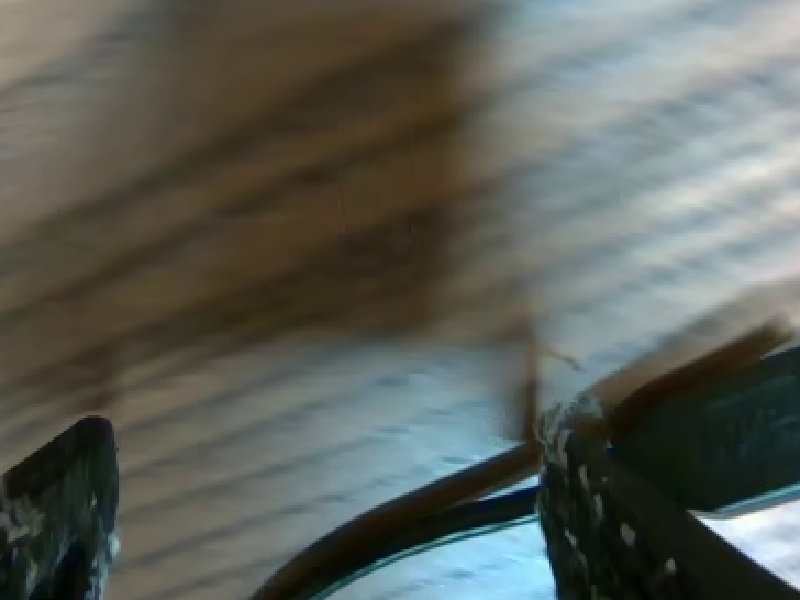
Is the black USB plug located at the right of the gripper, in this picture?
yep
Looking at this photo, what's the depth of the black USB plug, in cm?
about 9.5 centimetres
